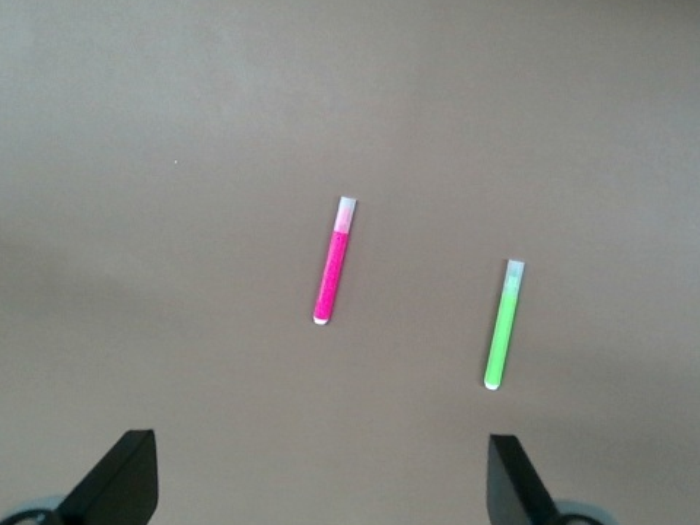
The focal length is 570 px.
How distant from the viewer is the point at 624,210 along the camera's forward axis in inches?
21.19

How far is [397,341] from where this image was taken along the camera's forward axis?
0.584 metres

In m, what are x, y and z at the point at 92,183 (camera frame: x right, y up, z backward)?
(-0.276, 0.086, -0.608)

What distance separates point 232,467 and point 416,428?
0.677 feet

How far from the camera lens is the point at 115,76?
0.590 meters

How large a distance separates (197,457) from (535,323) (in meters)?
0.391

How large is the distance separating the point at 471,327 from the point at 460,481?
165mm

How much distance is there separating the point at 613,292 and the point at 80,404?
1.910ft

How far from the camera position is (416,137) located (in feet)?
1.825

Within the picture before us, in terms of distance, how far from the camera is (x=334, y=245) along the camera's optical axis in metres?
0.578

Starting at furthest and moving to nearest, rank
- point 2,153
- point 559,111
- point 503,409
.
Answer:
point 2,153
point 503,409
point 559,111

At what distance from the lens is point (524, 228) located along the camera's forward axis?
21.77 inches

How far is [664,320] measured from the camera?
54.6 centimetres

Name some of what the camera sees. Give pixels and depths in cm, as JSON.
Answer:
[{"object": "green pen", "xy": [503, 324], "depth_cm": 56.0}, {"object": "magenta pen", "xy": [334, 261], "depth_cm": 58.0}]

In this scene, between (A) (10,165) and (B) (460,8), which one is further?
(A) (10,165)

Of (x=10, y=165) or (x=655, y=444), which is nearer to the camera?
(x=655, y=444)

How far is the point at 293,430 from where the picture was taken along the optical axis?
2.006 ft

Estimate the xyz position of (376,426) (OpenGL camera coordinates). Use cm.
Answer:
(2.9, -17.2, -59.8)
